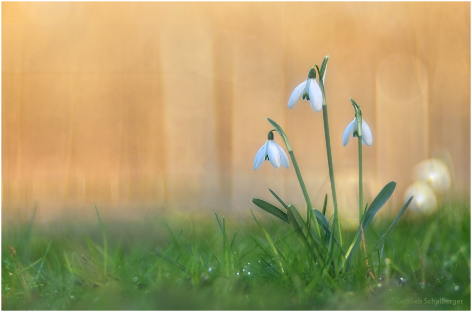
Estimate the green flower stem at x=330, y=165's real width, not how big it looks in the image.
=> 0.003 m
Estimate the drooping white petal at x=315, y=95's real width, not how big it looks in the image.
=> 0.008 m
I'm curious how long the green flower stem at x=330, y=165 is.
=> 0.114 m
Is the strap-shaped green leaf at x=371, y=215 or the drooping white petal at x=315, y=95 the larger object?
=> the strap-shaped green leaf
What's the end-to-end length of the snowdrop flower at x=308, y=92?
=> 0.033 m
